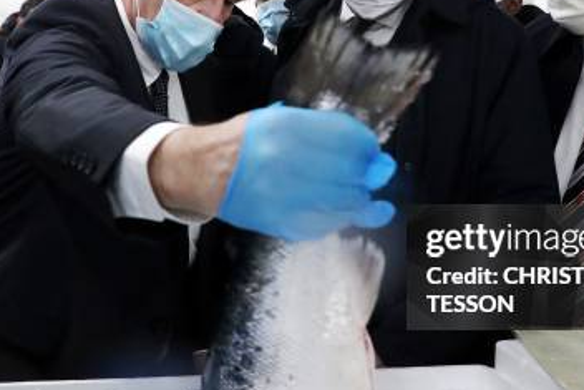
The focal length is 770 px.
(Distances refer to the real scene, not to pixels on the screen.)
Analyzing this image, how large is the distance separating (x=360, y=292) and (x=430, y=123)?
74 cm

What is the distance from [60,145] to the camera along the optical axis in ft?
2.45

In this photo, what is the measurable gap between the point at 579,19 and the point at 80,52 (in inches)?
43.5

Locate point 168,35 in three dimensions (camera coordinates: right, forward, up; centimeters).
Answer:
(-21, 132, 27)

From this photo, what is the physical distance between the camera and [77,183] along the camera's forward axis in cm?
81

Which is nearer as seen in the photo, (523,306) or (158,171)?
(158,171)

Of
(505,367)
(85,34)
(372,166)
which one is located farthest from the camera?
(85,34)

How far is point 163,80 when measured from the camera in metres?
1.43

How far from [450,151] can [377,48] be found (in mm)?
765

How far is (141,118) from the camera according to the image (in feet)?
2.34

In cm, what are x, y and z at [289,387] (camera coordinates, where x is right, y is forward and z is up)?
(0, 73, -18)

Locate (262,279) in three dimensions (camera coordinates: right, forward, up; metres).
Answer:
(-0.03, 0.73, -0.08)

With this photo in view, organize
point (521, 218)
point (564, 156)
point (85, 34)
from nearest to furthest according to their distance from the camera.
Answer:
point (85, 34)
point (521, 218)
point (564, 156)

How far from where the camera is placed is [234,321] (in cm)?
76

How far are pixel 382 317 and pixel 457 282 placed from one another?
6.6 inches

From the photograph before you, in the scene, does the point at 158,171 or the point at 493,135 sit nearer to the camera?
the point at 158,171

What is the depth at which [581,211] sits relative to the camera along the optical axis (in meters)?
1.54

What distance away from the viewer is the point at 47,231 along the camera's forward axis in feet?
3.77

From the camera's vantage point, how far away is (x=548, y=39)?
5.73 feet

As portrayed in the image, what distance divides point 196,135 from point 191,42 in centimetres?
72

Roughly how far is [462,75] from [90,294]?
77 cm

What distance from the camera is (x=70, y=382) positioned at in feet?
3.14

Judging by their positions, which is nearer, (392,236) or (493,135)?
(392,236)
